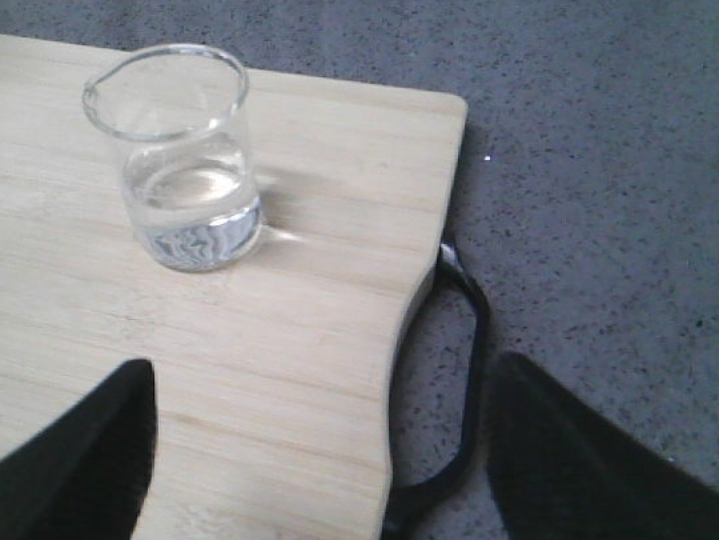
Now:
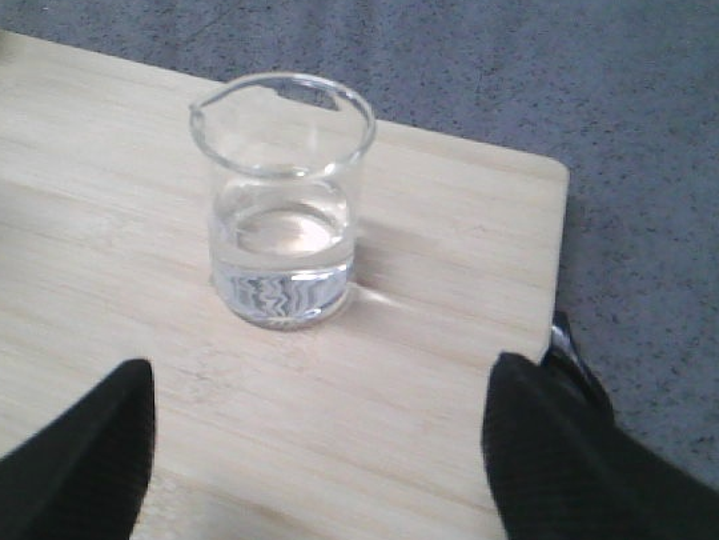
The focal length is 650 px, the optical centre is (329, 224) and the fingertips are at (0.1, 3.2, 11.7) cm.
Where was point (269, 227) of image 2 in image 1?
[175, 185]
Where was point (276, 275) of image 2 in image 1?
[187, 226]
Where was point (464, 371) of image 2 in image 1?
[359, 290]
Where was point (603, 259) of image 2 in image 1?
[502, 181]
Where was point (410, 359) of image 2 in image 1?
[313, 285]
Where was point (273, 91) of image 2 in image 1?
[161, 64]
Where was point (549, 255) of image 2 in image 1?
[442, 183]
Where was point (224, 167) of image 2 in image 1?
[116, 137]
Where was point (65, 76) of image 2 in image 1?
[1, 64]
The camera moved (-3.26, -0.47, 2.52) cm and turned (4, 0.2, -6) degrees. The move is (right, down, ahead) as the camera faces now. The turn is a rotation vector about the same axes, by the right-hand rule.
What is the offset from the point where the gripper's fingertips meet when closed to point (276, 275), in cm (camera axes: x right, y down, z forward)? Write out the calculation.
Match in image 1: (187, 226)
Lens distortion: small
Without the rotation = (187, 226) rotated by (-4, -0.2, 6) degrees = (183, 256)
Shift in x = 183 - 276 = -93 px
Pixels from centre = 183 - 329 = -146 px
Depth = (focal length * move right - pixels from centre * move ahead) / shift = (650 * (-3.26) - (-146) * 2.52) / (-93) = (-2119 - (-367.92)) / (-93) = -1751.08 / (-93) = 18.8 cm
Right of the camera = (x - centre x) * depth / focal length = (276 - 329) * 18.8 / 650 = -1.5 cm
Down from the camera = (y - centre y) * depth / focal length = (275 - 224) * 18.8 / 650 = 1.5 cm
Offset = (right, down, depth) - fingertips = (-1.5, 1.5, 18.8) - (0.1, 3.2, 11.7) = (-1.6, -1.7, 7.1) cm
Is that point where the fingertips would close? no
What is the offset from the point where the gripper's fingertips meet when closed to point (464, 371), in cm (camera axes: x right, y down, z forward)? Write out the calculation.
Match in image 1: (359, 290)
Lens distortion: small
Without the rotation = (359, 290) rotated by (-4, -0.2, 6) degrees = (347, 339)
Shift in x = 347 - 464 = -117 px
Pixels from centre = 347 - 329 = 18 px
Depth = (focal length * move right - pixels from centre * move ahead) / shift = (650 * (-3.26) - 18 * 2.52) / (-117) = (-2119 - 45.36) / (-117) = -2164.36 / (-117) = 18.5 cm
Right of the camera = (x - centre x) * depth / focal length = (464 - 329) * 18.5 / 650 = 3.8 cm
Down from the camera = (y - centre y) * depth / focal length = (371 - 224) * 18.5 / 650 = 4.2 cm
Offset = (right, down, depth) - fingertips = (3.8, 4.2, 18.5) - (0.1, 3.2, 11.7) = (3.7, 1.0, 6.8) cm
Is that point where the fingertips would close? no
